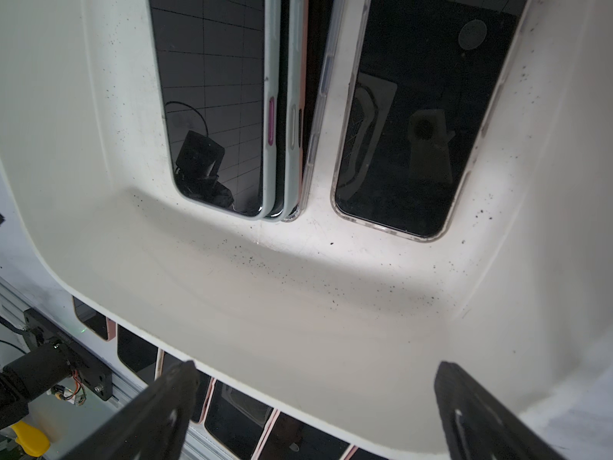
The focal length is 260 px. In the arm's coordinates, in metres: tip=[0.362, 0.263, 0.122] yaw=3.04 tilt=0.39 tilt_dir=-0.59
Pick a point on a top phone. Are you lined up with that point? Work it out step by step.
Top phone: at (217, 39)
Going straight down, the gripper lands at: (367, 265)
Error right in the image ~ -0.073 m
Error up in the image ~ 0.124 m
Image right, in the arm's axes = (cos(yaw), sin(yaw)) = (cos(3.04), sin(3.04)) = (-0.995, 0.101)
Image up, in the arm's axes = (-sin(yaw), cos(yaw)) = (-0.101, -0.995)
Move = error right * image right + error up * image up = -0.073 * (-0.995, 0.101) + 0.124 * (-0.101, -0.995) = (0.060, -0.131) m
New position = tip + move = (0.362, 0.263) + (0.060, -0.131) = (0.422, 0.132) m
Length of the move = sqrt(0.060**2 + (-0.131)**2) = 0.144 m
Lined up (within 0.02 m)? 0.144 >= 0.02, so no
